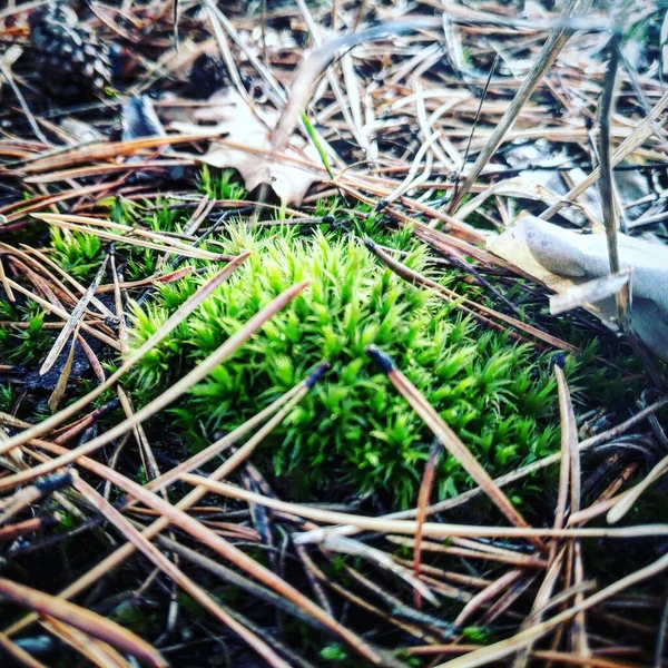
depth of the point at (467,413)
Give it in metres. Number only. 0.155
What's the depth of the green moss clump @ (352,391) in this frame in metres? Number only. 0.149
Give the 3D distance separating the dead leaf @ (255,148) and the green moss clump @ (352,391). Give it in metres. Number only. 0.107
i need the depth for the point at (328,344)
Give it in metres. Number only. 0.151
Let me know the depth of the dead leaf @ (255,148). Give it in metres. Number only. 0.218
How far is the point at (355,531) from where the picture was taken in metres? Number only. 0.144
